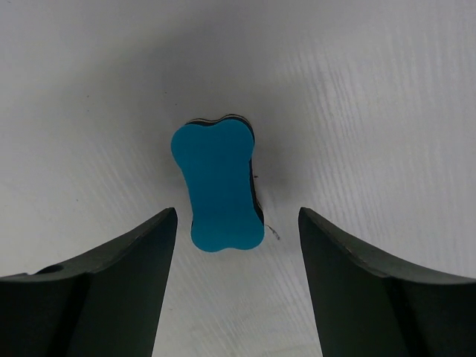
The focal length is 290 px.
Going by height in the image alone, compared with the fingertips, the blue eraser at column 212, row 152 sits higher.
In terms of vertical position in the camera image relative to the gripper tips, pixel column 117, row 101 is further up.
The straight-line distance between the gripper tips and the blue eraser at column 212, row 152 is 0.04 m.
